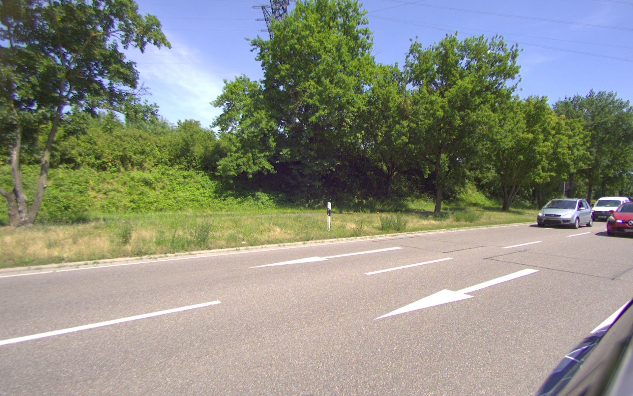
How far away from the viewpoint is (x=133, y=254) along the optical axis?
25.5 ft

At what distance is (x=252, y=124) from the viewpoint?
785 inches

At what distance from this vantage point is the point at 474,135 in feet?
66.8

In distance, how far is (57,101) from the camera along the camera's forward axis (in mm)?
8744

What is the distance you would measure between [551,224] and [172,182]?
72.9ft

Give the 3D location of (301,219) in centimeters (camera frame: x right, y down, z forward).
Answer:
(-46, 98, 1337)

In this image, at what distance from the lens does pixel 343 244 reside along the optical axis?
10.3 meters

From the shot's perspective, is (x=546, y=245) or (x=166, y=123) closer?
(x=546, y=245)

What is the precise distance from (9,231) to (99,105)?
12.9 ft

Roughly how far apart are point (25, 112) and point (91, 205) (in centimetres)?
729

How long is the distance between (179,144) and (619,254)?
848 inches

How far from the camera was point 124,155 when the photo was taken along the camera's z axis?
19640 millimetres

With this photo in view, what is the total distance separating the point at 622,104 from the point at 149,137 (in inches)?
1924

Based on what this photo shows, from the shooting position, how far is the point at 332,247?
9457 millimetres

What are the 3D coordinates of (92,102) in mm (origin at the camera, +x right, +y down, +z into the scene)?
(-6144, -2455, 9131)

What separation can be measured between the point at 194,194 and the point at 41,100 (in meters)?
10.5

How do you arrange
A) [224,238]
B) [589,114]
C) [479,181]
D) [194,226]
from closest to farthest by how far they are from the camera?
[224,238], [194,226], [589,114], [479,181]

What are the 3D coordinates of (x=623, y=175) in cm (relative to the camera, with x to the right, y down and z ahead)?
(5018, -292, 5272)

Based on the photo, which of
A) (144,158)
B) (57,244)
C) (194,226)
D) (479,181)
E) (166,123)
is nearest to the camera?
(57,244)

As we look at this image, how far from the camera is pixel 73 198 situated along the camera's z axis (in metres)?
15.0

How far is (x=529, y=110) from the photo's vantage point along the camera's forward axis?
24.6 metres

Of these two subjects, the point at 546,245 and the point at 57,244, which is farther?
the point at 546,245

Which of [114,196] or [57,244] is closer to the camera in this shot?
[57,244]
